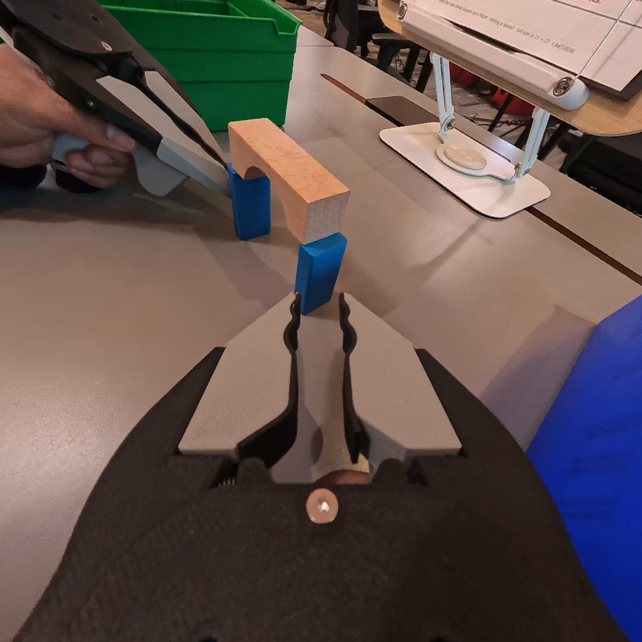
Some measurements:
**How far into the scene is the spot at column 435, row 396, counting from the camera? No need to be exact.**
8 cm.

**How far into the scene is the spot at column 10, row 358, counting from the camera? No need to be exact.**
16 cm.

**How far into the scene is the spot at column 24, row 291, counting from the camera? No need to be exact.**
18 cm.

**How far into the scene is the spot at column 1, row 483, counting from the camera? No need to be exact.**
13 cm.

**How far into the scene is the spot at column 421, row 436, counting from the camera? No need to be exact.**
7 cm.

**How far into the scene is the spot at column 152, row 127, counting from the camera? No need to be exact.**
18 cm.

